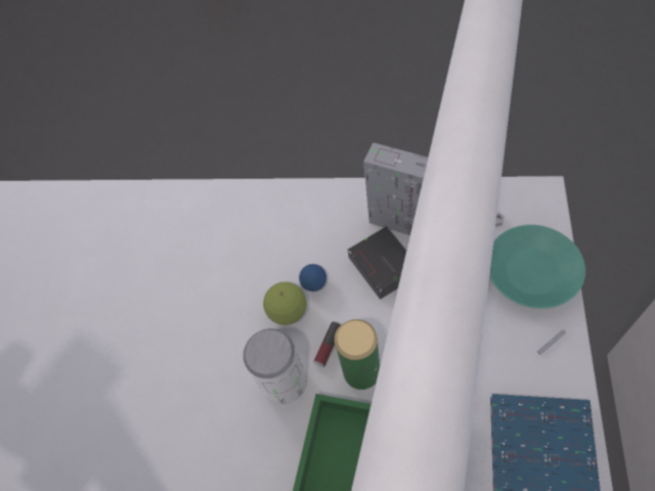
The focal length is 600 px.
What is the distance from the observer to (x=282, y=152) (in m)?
2.191

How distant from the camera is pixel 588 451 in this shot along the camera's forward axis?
756mm

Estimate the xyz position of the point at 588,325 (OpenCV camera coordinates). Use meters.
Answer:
(0.762, 0.234, 1.746)

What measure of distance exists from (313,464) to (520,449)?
0.879 feet

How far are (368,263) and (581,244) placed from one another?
1.215m

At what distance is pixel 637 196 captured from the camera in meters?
1.943

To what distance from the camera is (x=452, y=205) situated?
35.0 cm

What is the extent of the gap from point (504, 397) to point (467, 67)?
51.2cm

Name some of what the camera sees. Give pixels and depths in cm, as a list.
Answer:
- ball [312,277]: 89.4 cm
- box [380,261]: 91.0 cm
- can [358,353]: 73.0 cm

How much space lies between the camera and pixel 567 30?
234.8 centimetres

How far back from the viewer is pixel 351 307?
0.908 m

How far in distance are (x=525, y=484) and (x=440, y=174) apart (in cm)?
53.6

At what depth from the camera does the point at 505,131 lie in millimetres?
413

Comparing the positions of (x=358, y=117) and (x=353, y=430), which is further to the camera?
(x=358, y=117)

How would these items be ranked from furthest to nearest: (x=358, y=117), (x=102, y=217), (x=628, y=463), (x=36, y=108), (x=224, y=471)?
(x=36, y=108) > (x=358, y=117) > (x=628, y=463) > (x=102, y=217) > (x=224, y=471)

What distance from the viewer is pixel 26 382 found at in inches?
35.60

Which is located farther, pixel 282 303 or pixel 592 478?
pixel 282 303

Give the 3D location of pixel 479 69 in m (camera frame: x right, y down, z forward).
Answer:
(0.109, -0.126, 0.430)
